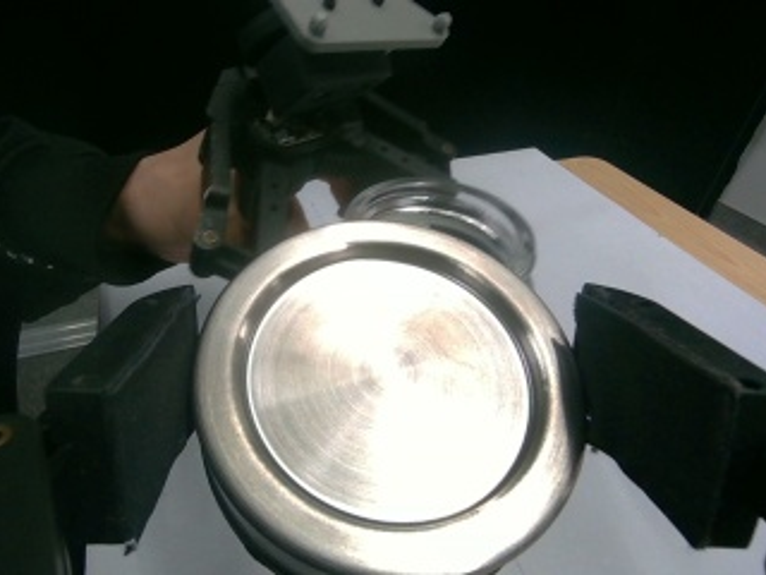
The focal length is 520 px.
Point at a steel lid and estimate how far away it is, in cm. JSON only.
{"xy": [386, 396], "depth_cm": 8.2}
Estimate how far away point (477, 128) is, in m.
1.072
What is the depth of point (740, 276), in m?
0.476
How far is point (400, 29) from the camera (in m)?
0.175
